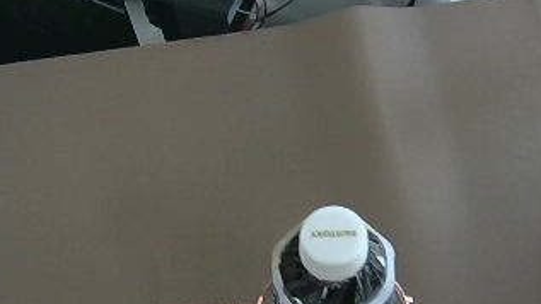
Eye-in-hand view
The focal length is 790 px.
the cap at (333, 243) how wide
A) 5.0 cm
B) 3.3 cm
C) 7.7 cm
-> B) 3.3 cm
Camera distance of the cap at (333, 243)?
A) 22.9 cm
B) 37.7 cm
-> B) 37.7 cm
